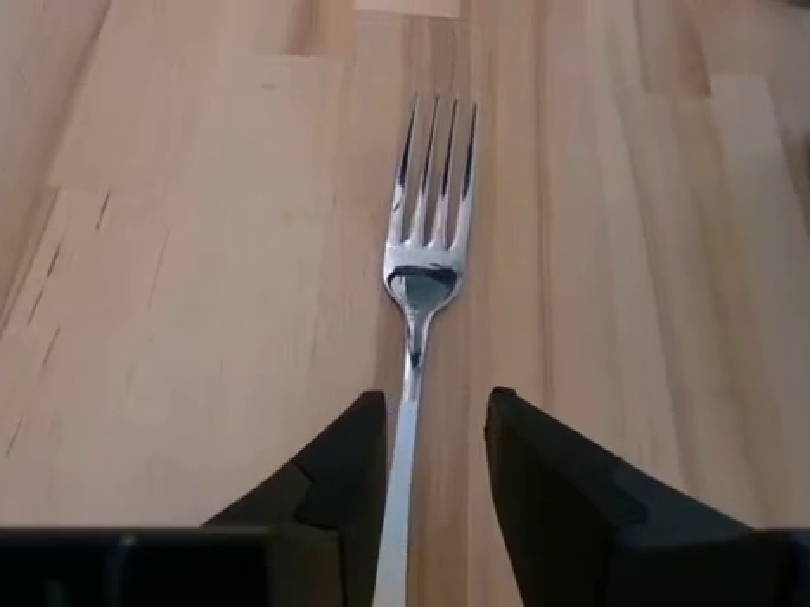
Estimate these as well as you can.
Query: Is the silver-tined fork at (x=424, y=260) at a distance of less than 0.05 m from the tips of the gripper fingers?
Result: No
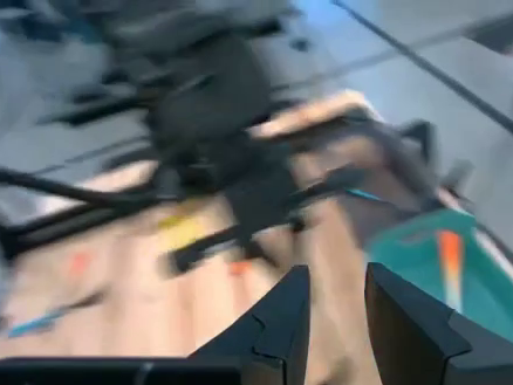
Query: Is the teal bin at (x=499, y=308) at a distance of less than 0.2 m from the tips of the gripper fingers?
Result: No
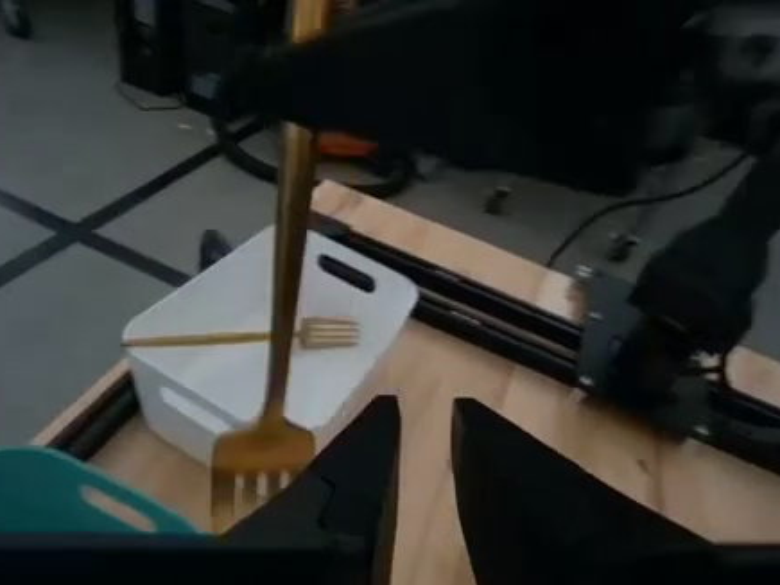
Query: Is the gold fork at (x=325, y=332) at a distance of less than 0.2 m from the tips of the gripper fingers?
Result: No
